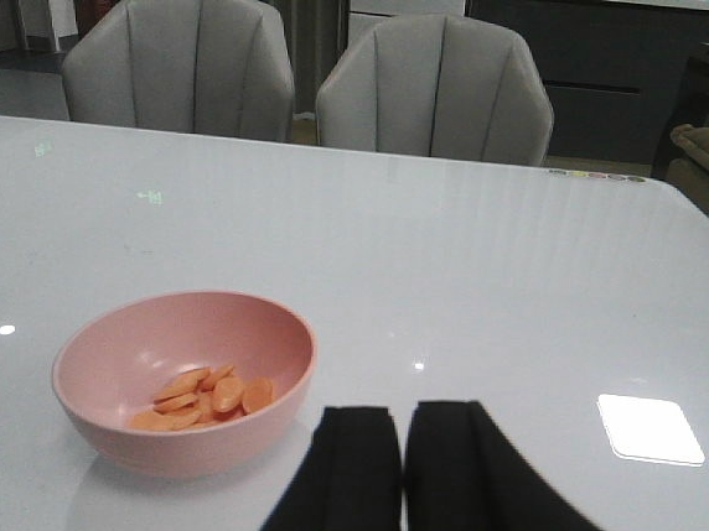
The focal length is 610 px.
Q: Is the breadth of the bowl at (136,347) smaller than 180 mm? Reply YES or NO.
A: YES
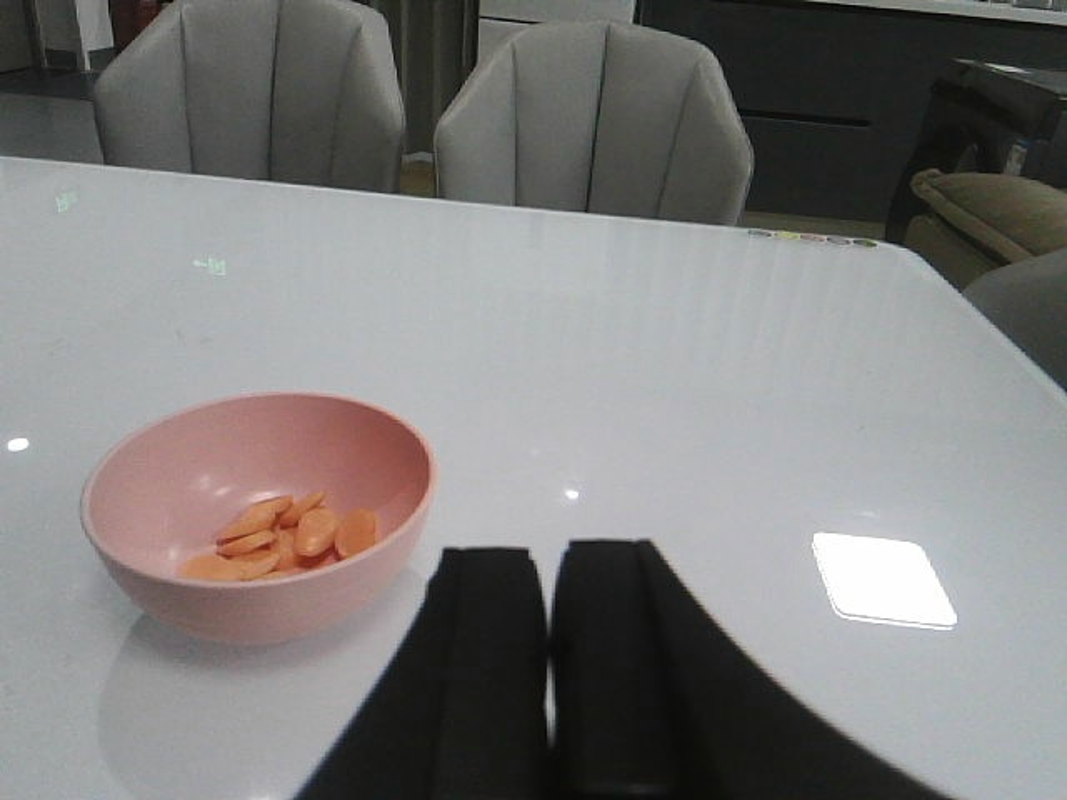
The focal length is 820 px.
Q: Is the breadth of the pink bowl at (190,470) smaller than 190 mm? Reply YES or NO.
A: YES
